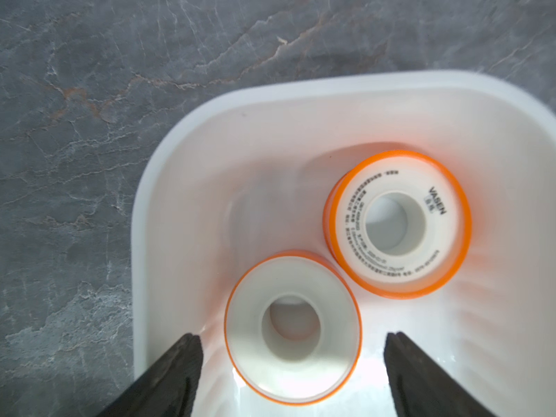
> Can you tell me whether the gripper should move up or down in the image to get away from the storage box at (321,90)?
down
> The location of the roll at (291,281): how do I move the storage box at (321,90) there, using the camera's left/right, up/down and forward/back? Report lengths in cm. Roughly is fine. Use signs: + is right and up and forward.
-1, -8, 3
